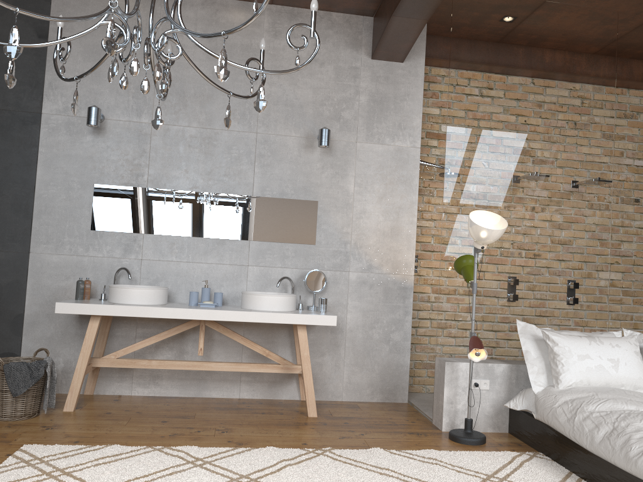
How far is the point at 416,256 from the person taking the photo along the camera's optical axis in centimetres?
513

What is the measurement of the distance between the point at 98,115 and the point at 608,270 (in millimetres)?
4216

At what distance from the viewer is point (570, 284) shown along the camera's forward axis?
439cm

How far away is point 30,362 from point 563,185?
4.22 meters

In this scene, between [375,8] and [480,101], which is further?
[375,8]

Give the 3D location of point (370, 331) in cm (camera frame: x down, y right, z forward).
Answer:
(78, 42, 480)

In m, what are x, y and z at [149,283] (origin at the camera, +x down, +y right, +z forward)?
(0.35, -1.41, 4.56)

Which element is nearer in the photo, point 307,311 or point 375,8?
point 307,311

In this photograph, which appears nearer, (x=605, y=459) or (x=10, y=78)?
(x=10, y=78)

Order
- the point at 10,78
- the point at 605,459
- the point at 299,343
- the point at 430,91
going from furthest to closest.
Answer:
the point at 430,91
the point at 299,343
the point at 605,459
the point at 10,78

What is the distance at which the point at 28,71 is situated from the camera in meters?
4.19

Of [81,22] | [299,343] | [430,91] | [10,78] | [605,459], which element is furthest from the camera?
[430,91]

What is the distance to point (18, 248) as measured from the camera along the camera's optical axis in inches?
166

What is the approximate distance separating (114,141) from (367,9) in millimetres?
2409

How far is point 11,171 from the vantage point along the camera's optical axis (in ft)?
13.1

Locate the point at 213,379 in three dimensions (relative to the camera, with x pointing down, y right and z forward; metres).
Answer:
(1.14, -0.89, 4.60)

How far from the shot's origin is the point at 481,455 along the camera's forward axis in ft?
11.3

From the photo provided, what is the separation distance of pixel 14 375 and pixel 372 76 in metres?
3.60

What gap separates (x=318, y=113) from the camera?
15.8 feet

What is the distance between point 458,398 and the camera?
401cm

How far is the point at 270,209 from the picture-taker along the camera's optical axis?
4.72 meters

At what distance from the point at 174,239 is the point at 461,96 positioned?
2.57 m

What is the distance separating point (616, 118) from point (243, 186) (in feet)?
10.2
